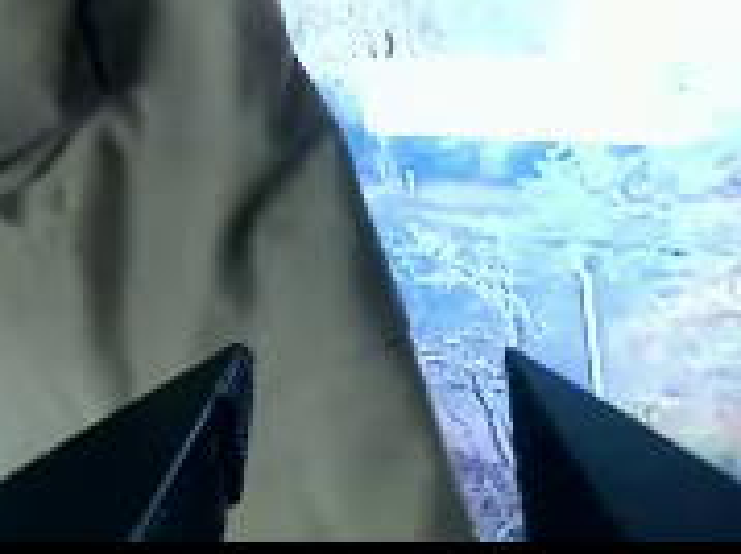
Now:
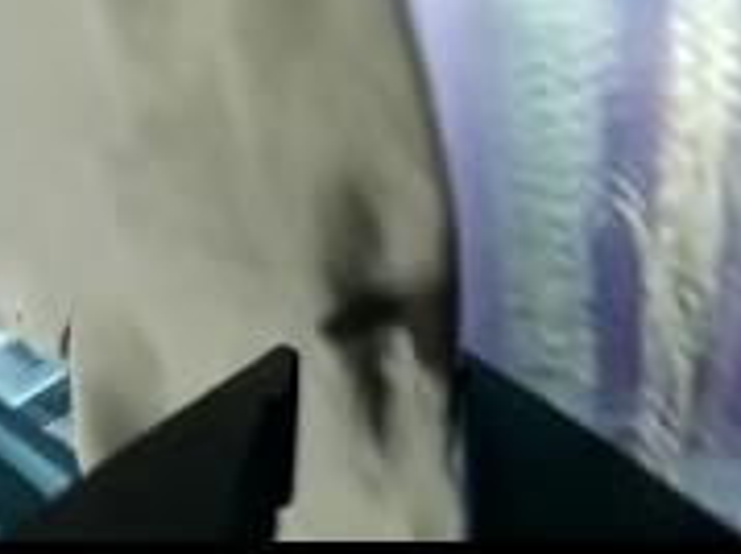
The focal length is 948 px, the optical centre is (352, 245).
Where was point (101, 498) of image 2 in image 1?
on the gripper
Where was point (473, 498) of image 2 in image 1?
on the gripper
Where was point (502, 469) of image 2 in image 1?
on the gripper
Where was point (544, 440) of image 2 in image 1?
on the gripper
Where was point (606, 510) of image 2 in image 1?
on the gripper
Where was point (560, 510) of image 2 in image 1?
on the gripper
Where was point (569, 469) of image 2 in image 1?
on the gripper
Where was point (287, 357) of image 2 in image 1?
on the gripper
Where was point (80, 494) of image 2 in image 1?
on the gripper
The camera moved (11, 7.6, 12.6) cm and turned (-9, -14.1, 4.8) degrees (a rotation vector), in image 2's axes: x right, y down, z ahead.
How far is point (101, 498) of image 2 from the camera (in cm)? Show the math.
Same point in image 1: it moves with the camera, so can't triangulate
Depth ≈ 12.8 cm
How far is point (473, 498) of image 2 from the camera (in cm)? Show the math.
Same point in image 1: it moves with the camera, so can't triangulate
Depth ≈ 17.8 cm
